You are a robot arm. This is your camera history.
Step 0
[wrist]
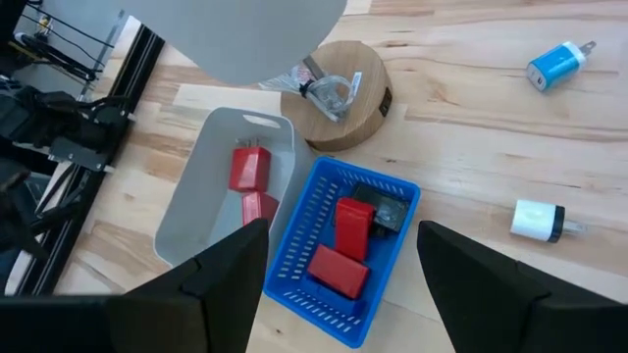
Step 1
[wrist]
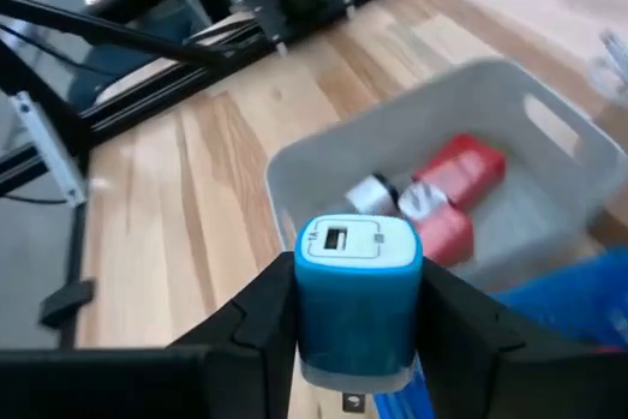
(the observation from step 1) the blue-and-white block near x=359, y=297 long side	4 centimeters
